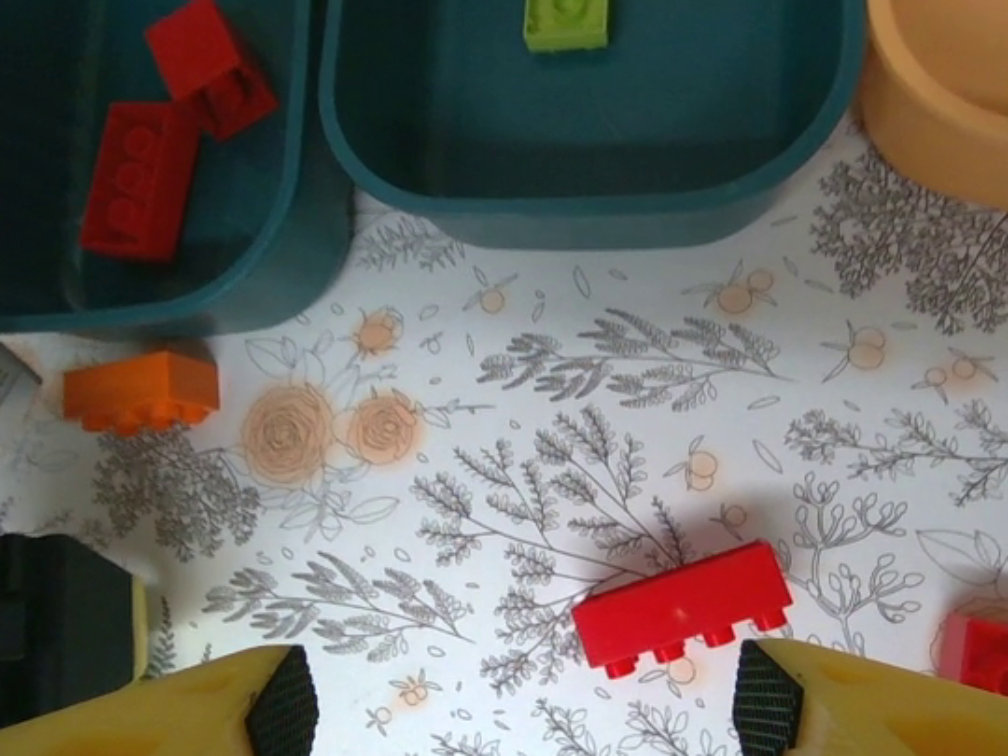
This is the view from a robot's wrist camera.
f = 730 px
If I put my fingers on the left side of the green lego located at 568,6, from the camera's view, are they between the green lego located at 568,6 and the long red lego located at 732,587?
No.
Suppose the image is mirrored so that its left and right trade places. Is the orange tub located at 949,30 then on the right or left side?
Left.
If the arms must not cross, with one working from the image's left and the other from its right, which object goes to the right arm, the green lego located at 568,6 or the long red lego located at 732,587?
The long red lego.
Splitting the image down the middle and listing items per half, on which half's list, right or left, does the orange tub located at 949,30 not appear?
Left.
